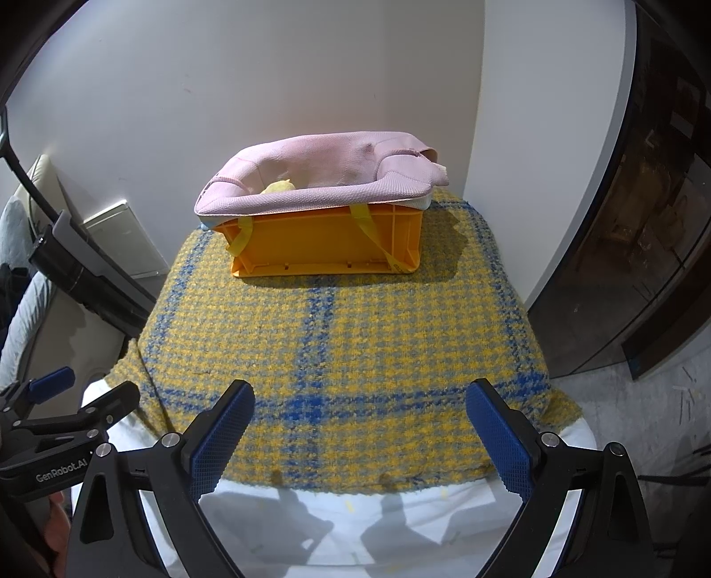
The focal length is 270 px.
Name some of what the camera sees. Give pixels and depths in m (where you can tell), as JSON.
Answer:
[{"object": "dark wooden cabinet", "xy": [645, 222]}, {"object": "orange plastic crate", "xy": [325, 242], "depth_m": 0.332}, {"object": "pink fabric bag", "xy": [321, 178], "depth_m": 0.386}, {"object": "thick woven blanket", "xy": [355, 337], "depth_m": 0.319}, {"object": "white wall", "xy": [222, 89], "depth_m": 0.340}]

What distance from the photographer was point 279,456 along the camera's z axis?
236 mm

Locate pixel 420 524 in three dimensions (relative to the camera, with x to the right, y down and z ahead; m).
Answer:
(0.058, 0.198, 0.180)

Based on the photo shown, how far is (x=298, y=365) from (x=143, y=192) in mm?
565

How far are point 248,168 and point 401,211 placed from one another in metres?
0.232

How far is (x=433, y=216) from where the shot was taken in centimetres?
45.3

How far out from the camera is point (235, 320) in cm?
33.7

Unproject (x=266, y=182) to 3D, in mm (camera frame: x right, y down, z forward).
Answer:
(-134, -183, 367)

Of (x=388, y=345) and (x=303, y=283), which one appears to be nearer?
(x=388, y=345)

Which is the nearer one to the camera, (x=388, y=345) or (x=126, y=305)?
(x=388, y=345)

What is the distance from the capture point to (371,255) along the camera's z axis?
35.3 centimetres

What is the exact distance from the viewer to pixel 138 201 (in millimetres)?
465

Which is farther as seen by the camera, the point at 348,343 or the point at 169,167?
the point at 169,167

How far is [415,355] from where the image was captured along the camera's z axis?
0.300 meters

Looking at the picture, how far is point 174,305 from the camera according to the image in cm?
35.4

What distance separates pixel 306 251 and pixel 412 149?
197 mm

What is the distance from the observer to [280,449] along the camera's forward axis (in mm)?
241

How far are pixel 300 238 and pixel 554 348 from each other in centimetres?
75.7
